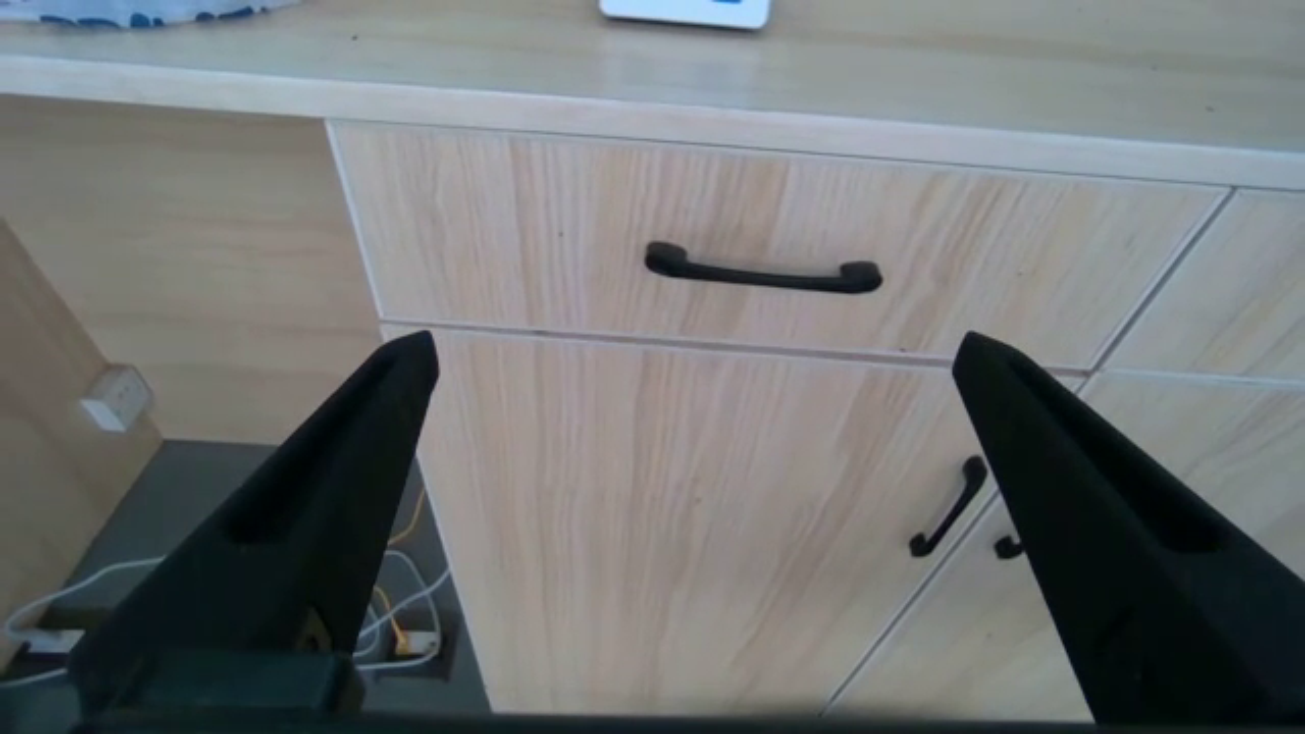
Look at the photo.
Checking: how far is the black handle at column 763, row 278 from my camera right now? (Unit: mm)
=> Depth: 372 mm.
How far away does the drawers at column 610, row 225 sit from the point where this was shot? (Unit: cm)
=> 36.1 cm, roughly.
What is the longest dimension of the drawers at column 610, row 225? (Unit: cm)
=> 44.8 cm or so.
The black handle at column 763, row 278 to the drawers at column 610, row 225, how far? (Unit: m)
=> approx 0.089 m
